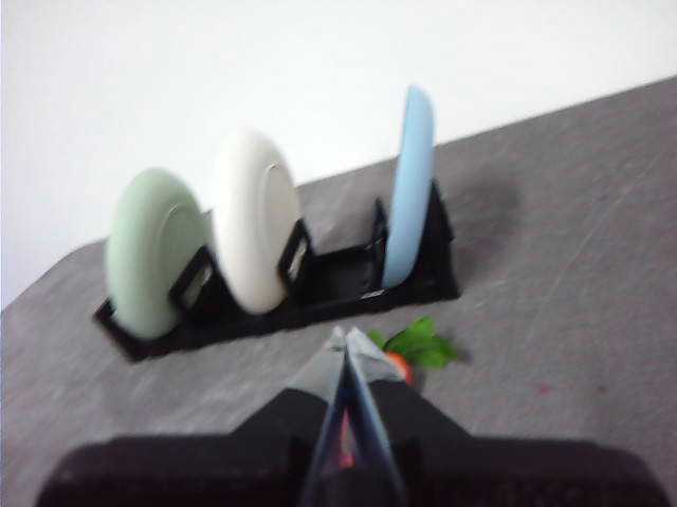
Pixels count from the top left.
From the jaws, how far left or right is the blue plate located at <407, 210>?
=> Right 0.050 metres
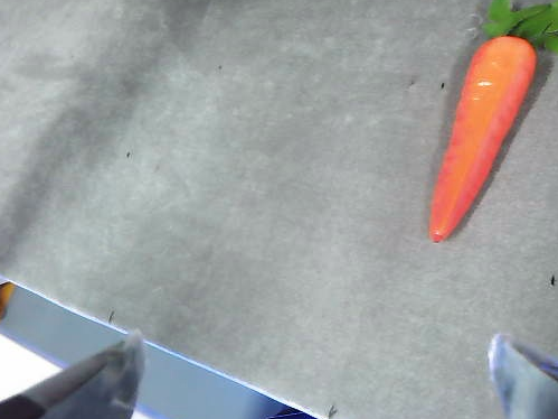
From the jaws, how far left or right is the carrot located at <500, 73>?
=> Right 0.114 metres
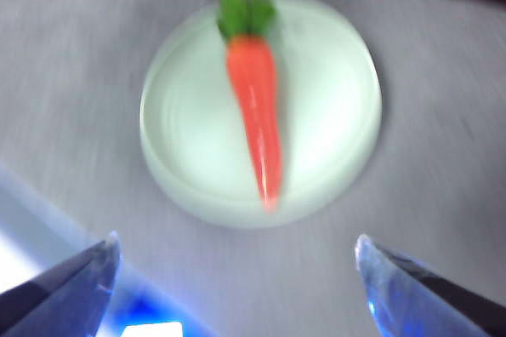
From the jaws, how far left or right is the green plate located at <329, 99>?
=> Right 0.075 metres
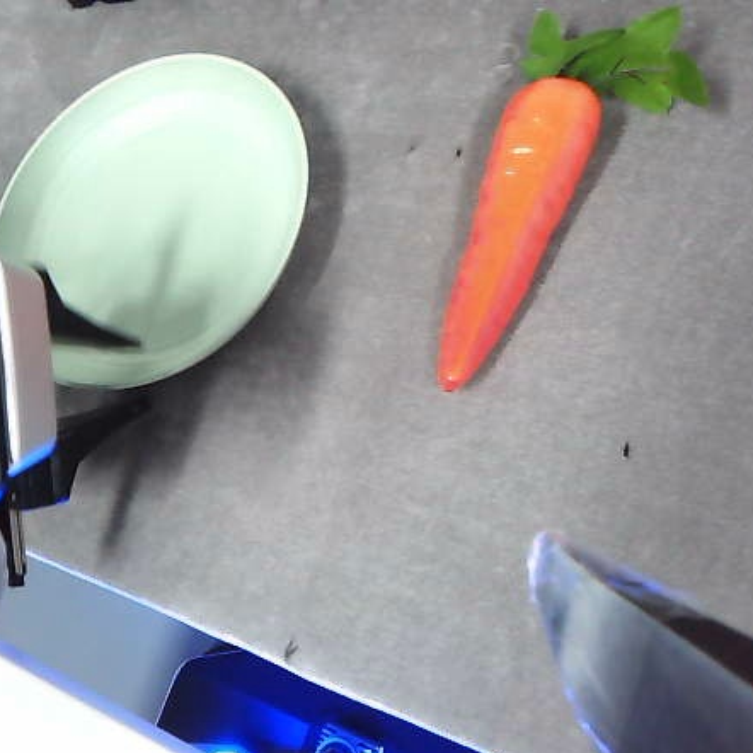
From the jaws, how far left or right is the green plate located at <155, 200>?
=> Left 0.068 metres
